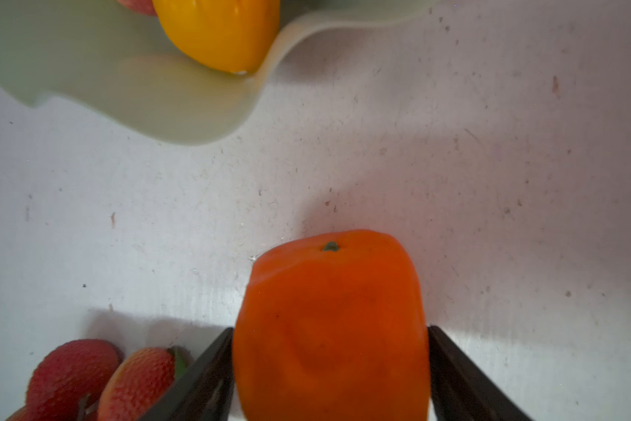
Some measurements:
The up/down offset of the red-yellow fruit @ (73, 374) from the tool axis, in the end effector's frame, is 2.2 inches down.
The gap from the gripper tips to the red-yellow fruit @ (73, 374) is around 6.0 inches.
